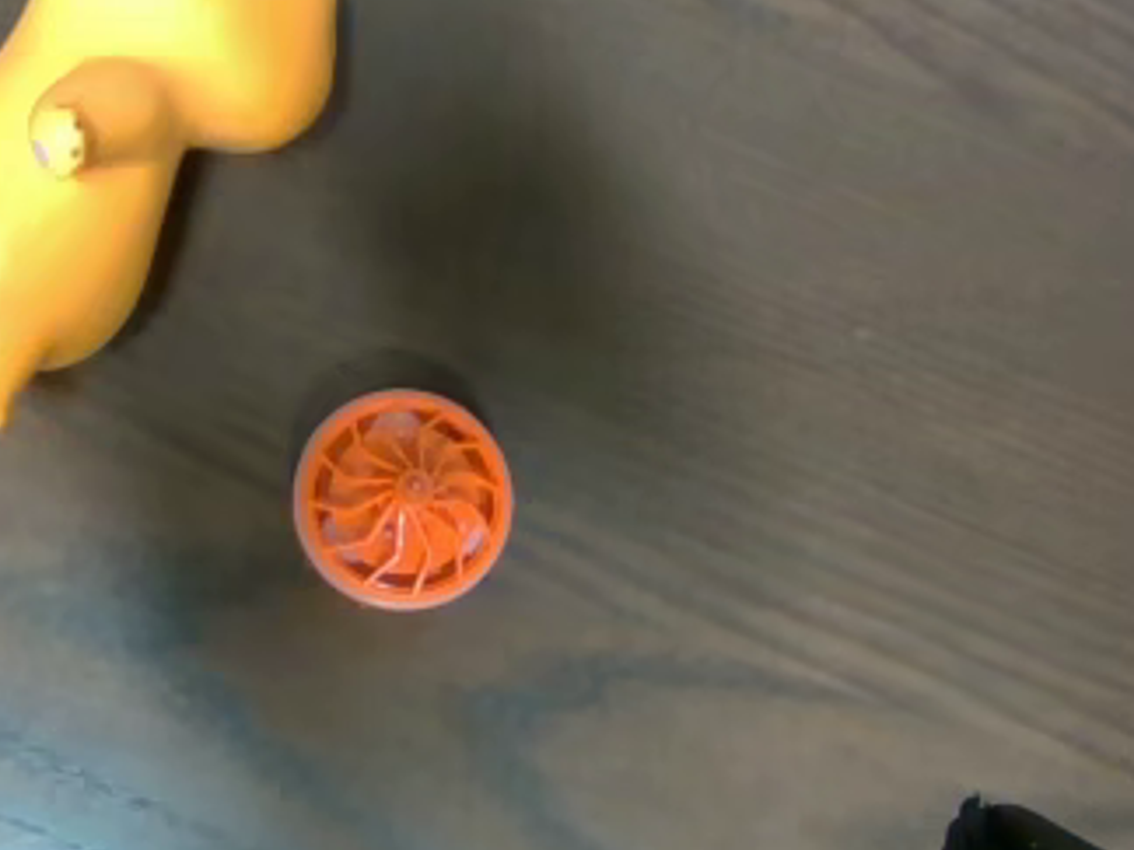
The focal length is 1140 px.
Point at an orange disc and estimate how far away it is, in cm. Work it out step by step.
Position in the image: (404, 498)
Edge pixels: (295, 498), (512, 498)
Size in pixels = 512 - 295 = 217 px
Physical size ≈ 5.1 cm
Distance from the camera = focal length × physical size / size in pixels = 1140 × 5.1 / 217 = 26.8 cm
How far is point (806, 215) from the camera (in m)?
0.322
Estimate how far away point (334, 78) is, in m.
0.306
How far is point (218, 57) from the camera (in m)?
0.245
